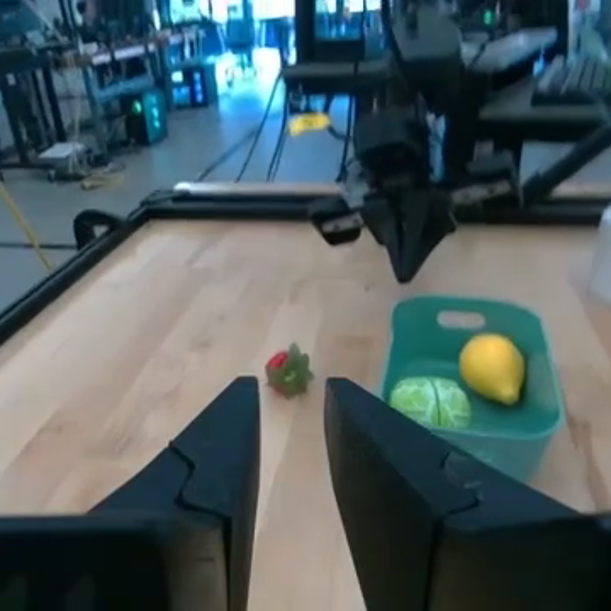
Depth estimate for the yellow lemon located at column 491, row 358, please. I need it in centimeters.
38.5 cm
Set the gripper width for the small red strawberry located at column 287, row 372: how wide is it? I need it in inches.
1.4 in
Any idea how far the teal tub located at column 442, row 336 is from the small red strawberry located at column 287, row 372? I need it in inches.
5.1 in
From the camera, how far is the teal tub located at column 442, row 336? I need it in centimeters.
43.9 cm
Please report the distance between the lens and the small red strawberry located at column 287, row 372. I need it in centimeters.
42.1 cm
